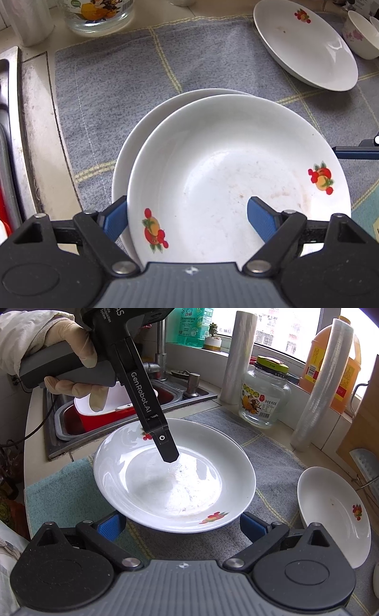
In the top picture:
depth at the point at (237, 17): 28.7 cm.
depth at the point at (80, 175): 18.5 cm.
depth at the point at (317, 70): 28.2 cm.
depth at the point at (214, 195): 17.0 cm.
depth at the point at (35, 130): 19.3 cm.
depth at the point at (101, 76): 21.8 cm.
